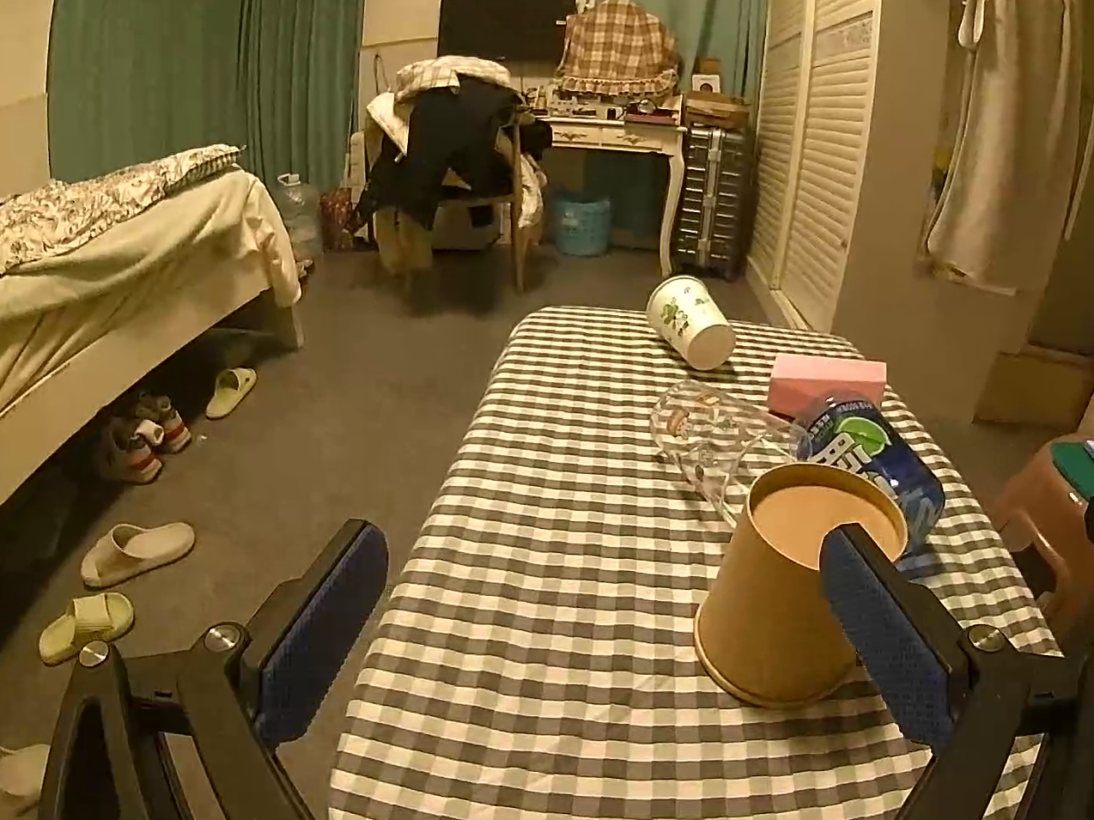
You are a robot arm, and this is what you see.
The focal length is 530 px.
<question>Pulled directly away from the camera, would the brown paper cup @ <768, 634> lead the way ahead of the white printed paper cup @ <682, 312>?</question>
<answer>no</answer>
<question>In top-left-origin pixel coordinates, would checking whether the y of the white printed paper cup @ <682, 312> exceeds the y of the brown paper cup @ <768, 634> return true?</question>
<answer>no</answer>
